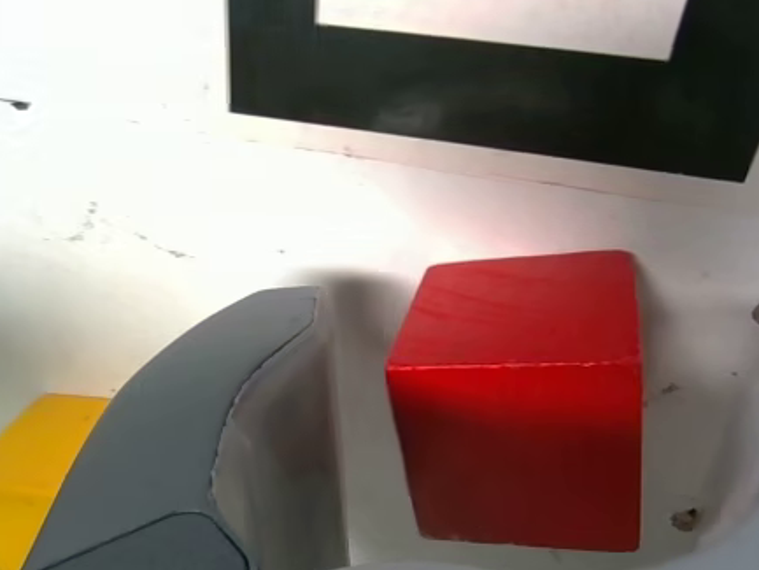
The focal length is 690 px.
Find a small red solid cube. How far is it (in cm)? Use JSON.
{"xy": [519, 397], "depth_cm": 10.6}
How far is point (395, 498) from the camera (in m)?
0.18
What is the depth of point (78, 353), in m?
0.19
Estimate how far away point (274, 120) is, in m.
0.14
